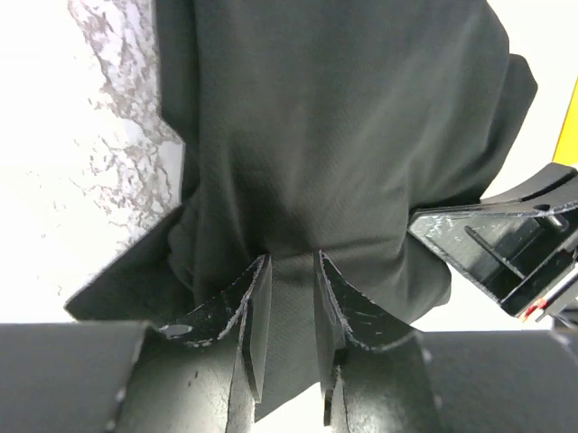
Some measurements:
- What is the direct line distance between the black t-shirt at [344, 134] and the point at [383, 32]? No need to be exact. Tell me briefly.
- approx 5 cm
- distance from camera to the black t-shirt at [344, 134]? No need to be exact. Tell me briefly.
- Roughly 15 cm.
- What distance separates the point at [383, 32] from the camera? No need to be exact. Tell me briefly.
- Roughly 15 cm.
